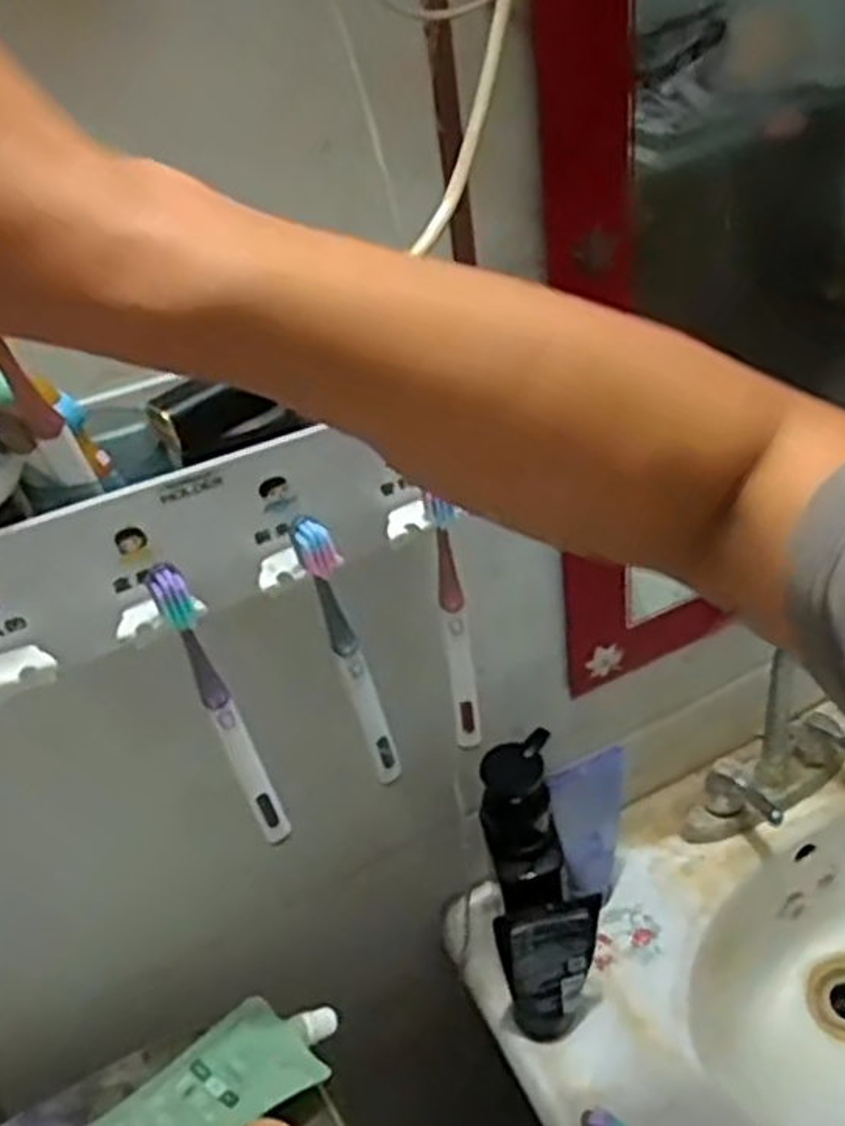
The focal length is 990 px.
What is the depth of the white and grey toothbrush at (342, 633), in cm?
49.4
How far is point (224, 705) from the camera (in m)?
0.463
